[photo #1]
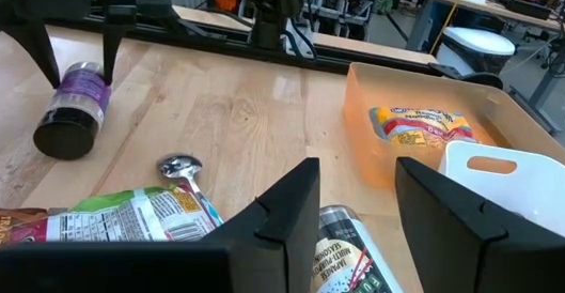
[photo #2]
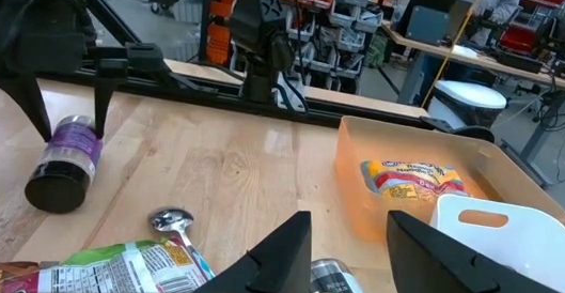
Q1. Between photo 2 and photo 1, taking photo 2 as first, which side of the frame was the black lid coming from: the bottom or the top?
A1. the bottom

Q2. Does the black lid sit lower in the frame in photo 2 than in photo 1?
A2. yes

